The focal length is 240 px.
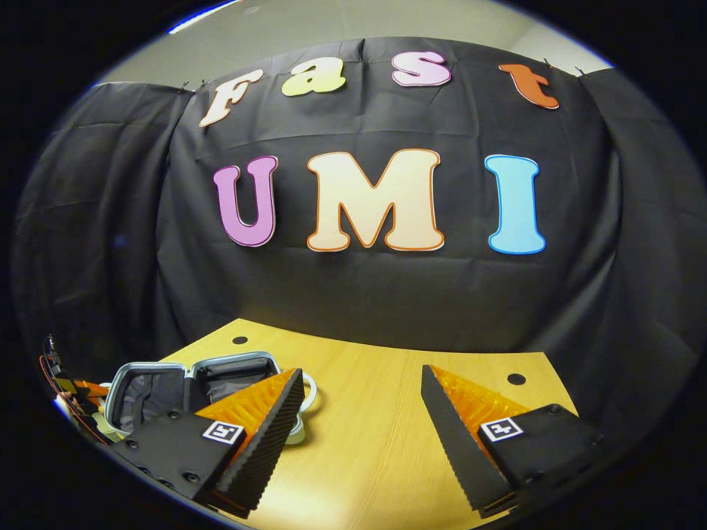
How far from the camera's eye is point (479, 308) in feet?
1.962

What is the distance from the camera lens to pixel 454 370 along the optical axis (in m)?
0.554

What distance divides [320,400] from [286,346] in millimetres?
281

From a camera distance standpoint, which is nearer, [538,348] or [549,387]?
[549,387]

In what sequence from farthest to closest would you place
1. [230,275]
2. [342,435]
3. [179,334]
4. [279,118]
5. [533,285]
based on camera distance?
1. [179,334]
2. [230,275]
3. [279,118]
4. [533,285]
5. [342,435]

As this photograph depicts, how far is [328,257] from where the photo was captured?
2.266ft

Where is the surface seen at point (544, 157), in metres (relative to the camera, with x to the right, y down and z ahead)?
(0.555, -0.371, 0.458)

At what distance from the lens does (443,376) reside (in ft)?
0.390

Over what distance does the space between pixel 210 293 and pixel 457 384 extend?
1039 millimetres

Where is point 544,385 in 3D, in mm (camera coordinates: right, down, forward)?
(510, 368, 401)

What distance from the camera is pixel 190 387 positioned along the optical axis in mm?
371

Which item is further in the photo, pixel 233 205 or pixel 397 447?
pixel 233 205

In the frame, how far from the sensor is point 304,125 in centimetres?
64.5

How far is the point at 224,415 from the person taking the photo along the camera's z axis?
7.5cm

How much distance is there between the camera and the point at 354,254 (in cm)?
66.8

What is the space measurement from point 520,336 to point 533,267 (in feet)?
0.824

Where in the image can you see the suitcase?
(201,386)

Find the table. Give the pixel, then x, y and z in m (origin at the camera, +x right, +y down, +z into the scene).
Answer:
(372, 436), at (0.033, 0.395, 0.361)

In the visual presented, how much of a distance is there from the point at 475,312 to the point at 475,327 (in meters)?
0.056
